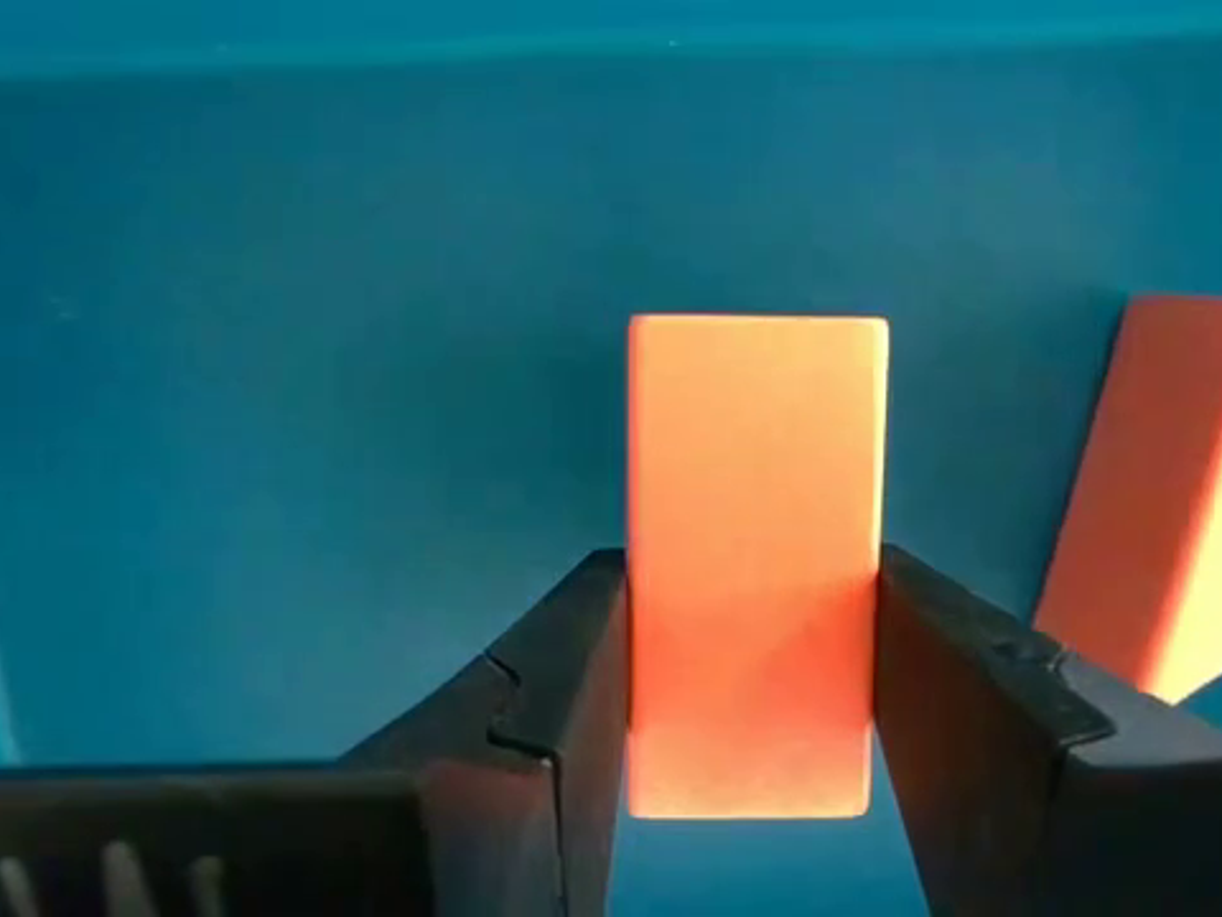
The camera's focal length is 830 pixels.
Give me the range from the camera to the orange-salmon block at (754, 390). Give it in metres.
I'd say 0.100 m.
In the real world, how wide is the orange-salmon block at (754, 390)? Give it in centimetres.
3.0 cm
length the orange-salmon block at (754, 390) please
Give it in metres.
It measures roughly 0.063 m.
